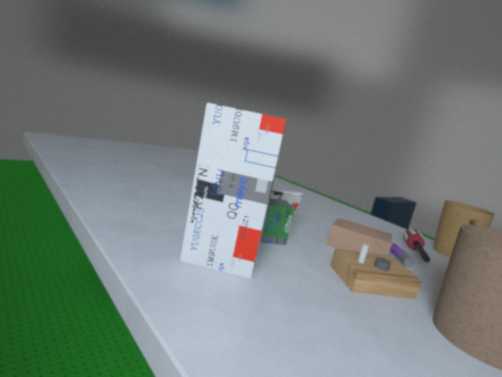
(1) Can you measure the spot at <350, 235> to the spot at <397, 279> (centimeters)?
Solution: 11.4 centimetres
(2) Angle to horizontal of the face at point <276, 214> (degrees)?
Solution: 90°
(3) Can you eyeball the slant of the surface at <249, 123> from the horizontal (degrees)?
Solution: 90°
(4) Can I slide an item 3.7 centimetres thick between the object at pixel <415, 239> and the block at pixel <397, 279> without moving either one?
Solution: yes
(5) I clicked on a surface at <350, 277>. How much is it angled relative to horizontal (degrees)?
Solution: 89°
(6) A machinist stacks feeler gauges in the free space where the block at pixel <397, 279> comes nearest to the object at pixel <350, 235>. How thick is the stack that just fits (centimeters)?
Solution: 2.9 centimetres
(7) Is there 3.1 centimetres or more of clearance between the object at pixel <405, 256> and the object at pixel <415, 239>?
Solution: no
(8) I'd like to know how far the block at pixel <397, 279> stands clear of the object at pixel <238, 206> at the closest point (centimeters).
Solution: 9.0 centimetres
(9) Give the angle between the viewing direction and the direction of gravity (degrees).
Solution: 78°
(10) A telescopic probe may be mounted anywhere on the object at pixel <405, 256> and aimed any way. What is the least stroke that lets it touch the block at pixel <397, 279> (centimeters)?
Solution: 4.9 centimetres
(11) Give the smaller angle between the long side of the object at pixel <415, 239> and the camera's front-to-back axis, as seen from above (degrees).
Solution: 13°
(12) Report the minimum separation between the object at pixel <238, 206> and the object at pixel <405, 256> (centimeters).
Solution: 20.8 centimetres
